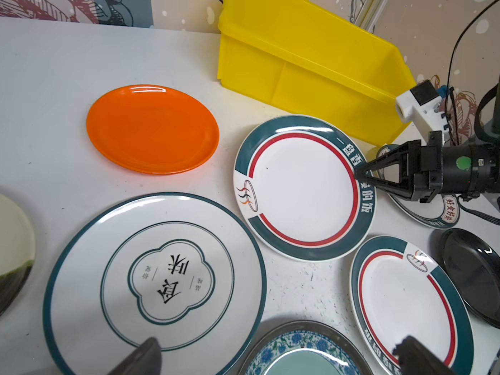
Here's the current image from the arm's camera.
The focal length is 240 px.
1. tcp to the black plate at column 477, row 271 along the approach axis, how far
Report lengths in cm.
25.1 cm.
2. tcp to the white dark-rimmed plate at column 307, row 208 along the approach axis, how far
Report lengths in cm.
24.5 cm.
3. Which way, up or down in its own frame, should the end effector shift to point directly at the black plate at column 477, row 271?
Down.
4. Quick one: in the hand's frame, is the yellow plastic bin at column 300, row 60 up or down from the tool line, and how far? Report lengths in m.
Up: 0.113 m.
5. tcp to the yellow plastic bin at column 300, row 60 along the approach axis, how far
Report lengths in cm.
36.6 cm.
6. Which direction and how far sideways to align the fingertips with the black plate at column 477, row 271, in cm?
Right: 32.9 cm.
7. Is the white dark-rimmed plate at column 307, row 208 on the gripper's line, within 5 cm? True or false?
False.
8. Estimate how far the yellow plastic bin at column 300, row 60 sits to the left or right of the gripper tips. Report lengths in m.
Right: 0.034 m.
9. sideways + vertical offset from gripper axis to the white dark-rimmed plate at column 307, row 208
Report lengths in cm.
Right: 4.1 cm, down: 6.5 cm.
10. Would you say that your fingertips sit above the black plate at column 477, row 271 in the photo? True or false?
False.
